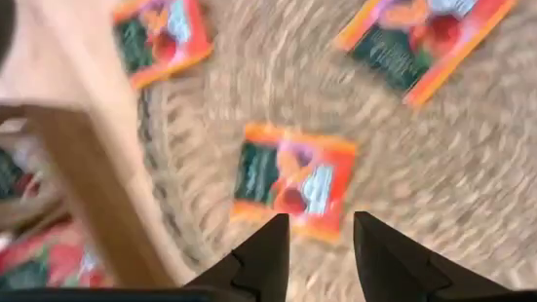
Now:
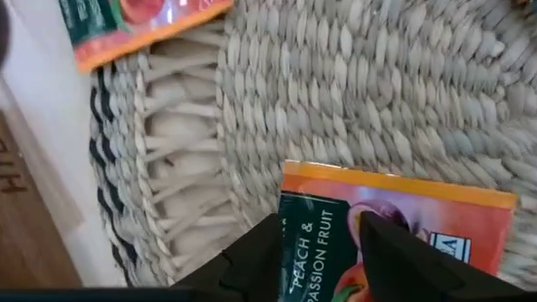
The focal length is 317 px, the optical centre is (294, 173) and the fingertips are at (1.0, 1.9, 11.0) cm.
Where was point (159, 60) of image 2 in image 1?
[173, 85]
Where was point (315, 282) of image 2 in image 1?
[259, 188]
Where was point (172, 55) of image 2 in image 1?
[181, 82]
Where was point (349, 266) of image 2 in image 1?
[275, 180]
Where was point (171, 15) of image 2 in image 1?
[180, 59]
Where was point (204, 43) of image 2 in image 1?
[196, 76]
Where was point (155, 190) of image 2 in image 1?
[174, 155]
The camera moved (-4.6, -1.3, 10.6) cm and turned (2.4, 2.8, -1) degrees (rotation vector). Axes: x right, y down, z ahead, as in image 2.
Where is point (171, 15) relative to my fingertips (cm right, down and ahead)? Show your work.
Same point in image 1: (180, 59)
Lens distortion: small
Without the rotation = (180, 59) rotated by (-2.4, -2.8, 1) degrees = (166, 70)
Parallax in y = 70 - 15 = 55 px
Pixels from centre = 70 - 173 = -103 px
Depth = (focal length * move down - pixels from centre * move ahead) / parallax = (317 * (-1.3) - (-103) * 10.6) / 55 = (-412.1 - (-1091.8)) / 55 = 679.7 / 55 = 12.4 cm
Right of the camera = (x - centre x) * depth / focal length = (171 - 294) * 12.4 / 317 = -4.8 cm
Down from the camera = (y - centre y) * depth / focal length = (15 - 173) * 12.4 / 317 = -6.2 cm
Offset = (right, down, depth) - fingertips = (-4.8, -6.2, 12.4) - (1.0, 1.9, 11.0) = (-5.8, -8.1, 1.4) cm
Would the fingertips close on that exact spot? no
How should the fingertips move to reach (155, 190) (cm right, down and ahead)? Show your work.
Same point in image 1: (174, 155)
Lens distortion: small
Without the rotation = (174, 155) rotated by (-2.4, -2.8, 1) degrees = (156, 166)
Parallax in y = 166 - 190 = -24 px
Pixels from centre = 166 - 173 = -7 px
Depth = (focal length * move down - pixels from centre * move ahead) / parallax = (317 * (-1.3) - (-7) * 10.6) / (-24) = (-412.1 - (-74.2)) / (-24) = -337.9 / (-24) = 14.1 cm
Right of the camera = (x - centre x) * depth / focal length = (155 - 294) * 14.1 / 317 = -6.2 cm
Down from the camera = (y - centre y) * depth / focal length = (190 - 173) * 14.1 / 317 = 0.8 cm
Offset = (right, down, depth) - fingertips = (-6.2, 0.8, 14.1) - (1.0, 1.9, 11.0) = (-7.2, -1.1, 3.1) cm
Would the fingertips close on that exact spot? no
